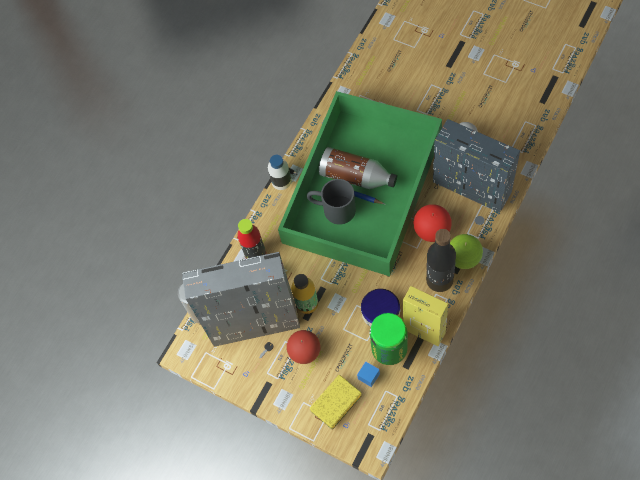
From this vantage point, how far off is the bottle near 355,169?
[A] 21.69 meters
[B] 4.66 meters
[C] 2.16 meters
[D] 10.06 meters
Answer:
C
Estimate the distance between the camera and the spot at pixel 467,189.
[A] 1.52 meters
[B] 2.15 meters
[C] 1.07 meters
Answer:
B
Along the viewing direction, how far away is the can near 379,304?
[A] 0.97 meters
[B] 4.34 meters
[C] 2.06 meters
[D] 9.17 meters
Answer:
C
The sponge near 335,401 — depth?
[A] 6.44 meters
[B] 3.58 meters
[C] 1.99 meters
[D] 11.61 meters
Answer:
C
